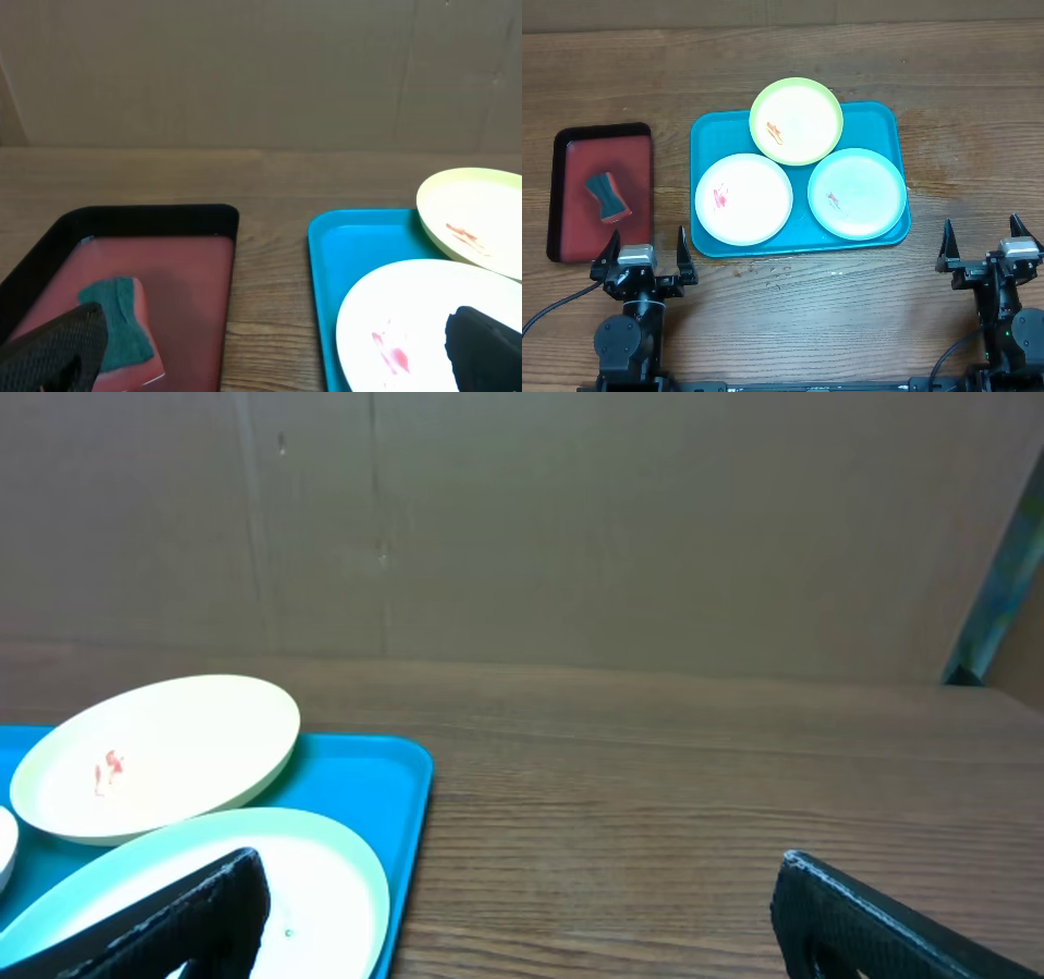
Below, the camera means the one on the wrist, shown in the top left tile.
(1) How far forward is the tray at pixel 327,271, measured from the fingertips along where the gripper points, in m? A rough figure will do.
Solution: ~0.21 m.
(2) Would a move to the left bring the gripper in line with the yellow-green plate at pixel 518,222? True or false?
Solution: False.
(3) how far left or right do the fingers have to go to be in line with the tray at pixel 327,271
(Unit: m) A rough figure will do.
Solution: Right: 0.05 m.
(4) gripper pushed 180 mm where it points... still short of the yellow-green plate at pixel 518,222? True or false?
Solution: True.
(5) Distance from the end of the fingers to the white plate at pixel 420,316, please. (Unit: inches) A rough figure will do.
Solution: ~9 in.
